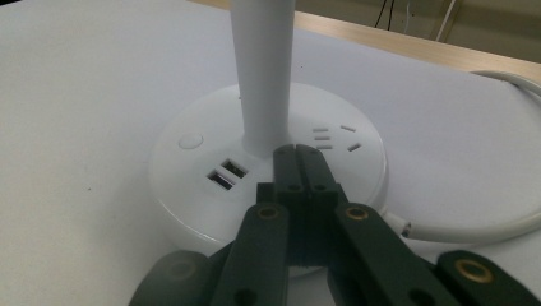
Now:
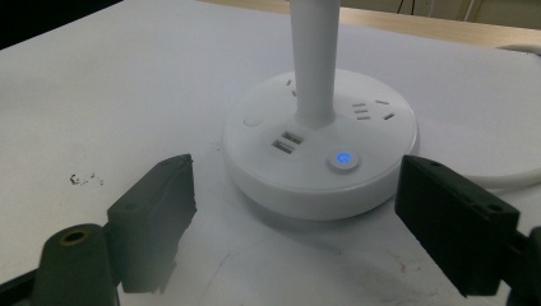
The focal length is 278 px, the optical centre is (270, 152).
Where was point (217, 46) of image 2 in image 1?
[175, 45]
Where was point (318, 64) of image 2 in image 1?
[266, 80]
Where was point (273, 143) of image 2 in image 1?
[209, 174]
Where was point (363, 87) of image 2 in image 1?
[327, 108]
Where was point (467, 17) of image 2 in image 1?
[439, 37]
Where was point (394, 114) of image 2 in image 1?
[361, 144]
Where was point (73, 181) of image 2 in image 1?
out of view
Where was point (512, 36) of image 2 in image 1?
[485, 61]
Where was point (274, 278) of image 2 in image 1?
out of view
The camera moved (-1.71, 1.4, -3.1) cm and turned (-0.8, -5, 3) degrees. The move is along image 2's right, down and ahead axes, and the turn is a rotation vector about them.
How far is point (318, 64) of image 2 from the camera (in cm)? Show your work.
Match in image 1: (266, 80)
Lens distortion: small
Corrected for the turn = (266, 80) rotated by (0.8, 5, -3) degrees = (286, 75)
Shift in x = 286 - 318 = -32 px
Pixels from centre = 286 - 270 = 16 px
Depth = (focal length * move right - pixels from centre * move ahead) / shift = (278 * (-1.71) - 16 * (-3.1)) / (-32) = (-475.38 - (-49.6)) / (-32) = -425.78 / (-32) = 13.3 cm
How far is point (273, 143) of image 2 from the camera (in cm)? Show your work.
Match in image 1: (209, 174)
Lens distortion: small
Corrected for the turn = (209, 174) rotated by (0.8, 5, -3) degrees = (235, 172)
Shift in x = 235 - 273 = -38 px
Pixels from centre = 235 - 270 = -35 px
Depth = (focal length * move right - pixels from centre * move ahead) / shift = (278 * (-1.71) - (-35) * (-3.1)) / (-38) = (-475.38 - 108.5) / (-38) = -583.88 / (-38) = 15.4 cm
